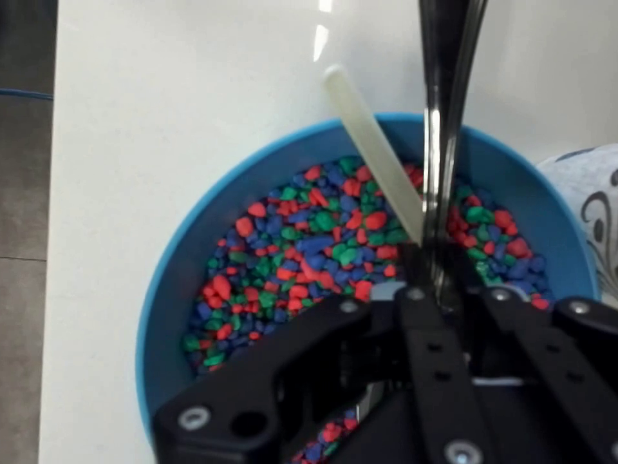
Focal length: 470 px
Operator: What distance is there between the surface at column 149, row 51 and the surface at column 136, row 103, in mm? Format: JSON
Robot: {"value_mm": 23}
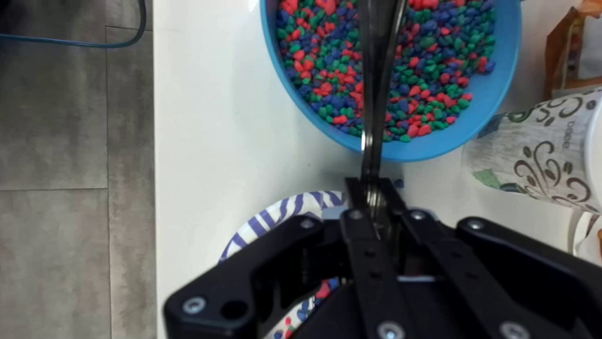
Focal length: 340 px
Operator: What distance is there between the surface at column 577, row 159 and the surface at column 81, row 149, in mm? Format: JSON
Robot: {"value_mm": 1079}
